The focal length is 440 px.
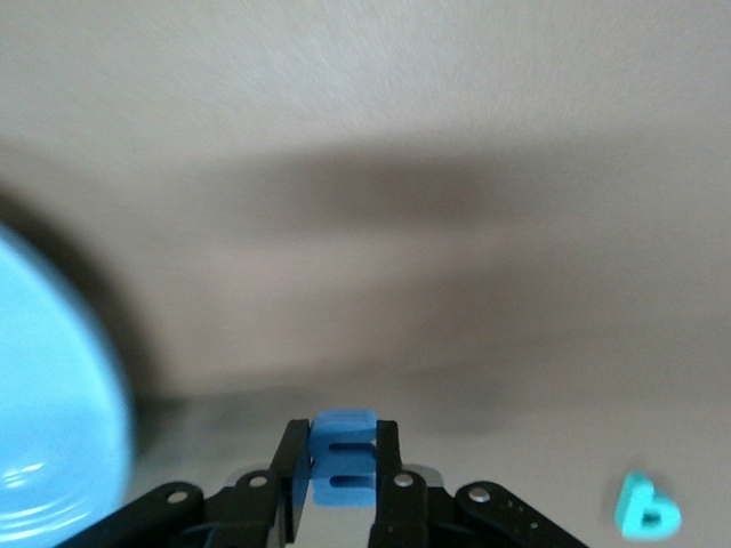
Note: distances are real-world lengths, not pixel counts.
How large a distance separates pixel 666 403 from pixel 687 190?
0.299 feet

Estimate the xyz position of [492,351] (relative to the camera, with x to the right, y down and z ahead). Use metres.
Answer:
(0.050, 0.029, 0.180)

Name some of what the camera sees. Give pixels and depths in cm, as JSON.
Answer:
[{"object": "blue plate", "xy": [45, 434], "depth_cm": 18.7}]

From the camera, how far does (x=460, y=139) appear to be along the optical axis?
15.3 centimetres

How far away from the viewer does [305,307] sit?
6.90 inches

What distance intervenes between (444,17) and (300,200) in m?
0.077

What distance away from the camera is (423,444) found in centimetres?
19.6

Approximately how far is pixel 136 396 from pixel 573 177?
19.7 cm

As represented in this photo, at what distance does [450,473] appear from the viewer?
0.661ft

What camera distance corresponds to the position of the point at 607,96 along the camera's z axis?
0.484 ft

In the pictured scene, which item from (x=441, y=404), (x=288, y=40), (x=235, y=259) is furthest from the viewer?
(x=441, y=404)

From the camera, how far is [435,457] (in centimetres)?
19.8

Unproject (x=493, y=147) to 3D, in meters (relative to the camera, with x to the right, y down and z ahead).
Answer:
(0.044, -0.046, 0.154)

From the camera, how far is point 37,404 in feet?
0.597

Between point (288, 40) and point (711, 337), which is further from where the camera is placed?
point (711, 337)

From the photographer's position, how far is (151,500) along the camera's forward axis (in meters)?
0.107

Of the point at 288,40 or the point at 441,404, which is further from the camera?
the point at 441,404

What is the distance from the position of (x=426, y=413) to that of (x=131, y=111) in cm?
16.3
